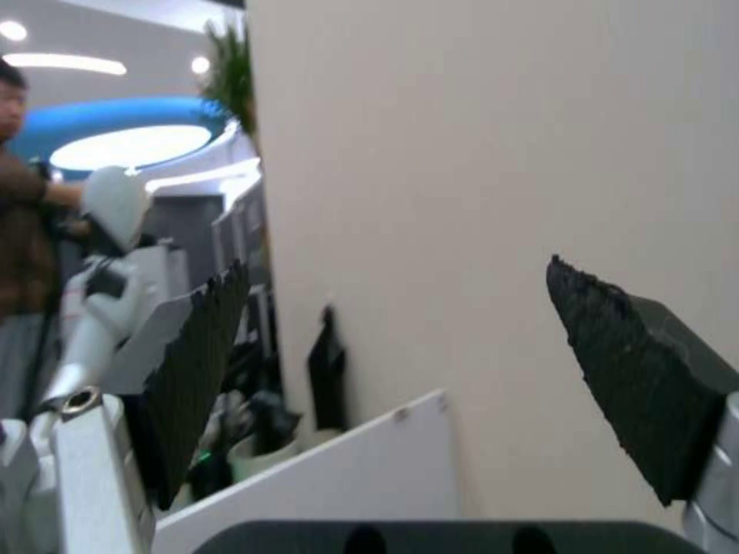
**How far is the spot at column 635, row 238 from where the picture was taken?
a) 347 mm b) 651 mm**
b) 651 mm

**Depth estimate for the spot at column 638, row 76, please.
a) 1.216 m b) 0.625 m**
b) 0.625 m

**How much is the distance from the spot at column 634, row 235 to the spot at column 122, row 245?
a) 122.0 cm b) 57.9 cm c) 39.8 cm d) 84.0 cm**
a) 122.0 cm

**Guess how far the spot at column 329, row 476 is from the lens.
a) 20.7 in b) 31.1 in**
b) 31.1 in

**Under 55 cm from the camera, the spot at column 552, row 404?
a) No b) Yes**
a) No

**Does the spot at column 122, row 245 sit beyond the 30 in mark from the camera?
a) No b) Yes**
b) Yes

